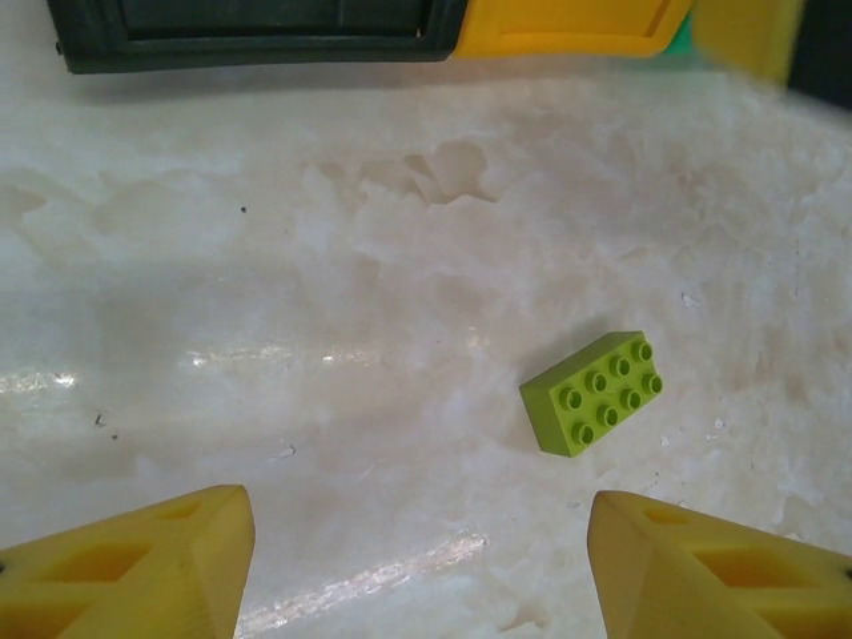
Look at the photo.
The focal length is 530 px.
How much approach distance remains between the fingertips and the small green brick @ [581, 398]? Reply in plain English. That'd be 11.3 centimeters.
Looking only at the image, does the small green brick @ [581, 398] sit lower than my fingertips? No.
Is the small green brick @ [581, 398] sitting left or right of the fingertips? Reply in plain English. I'm going with right.
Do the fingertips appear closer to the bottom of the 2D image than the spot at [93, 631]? No.
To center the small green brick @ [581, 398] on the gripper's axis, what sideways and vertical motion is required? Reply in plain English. It's 6.6 centimeters to the right and 5.1 centimeters down.
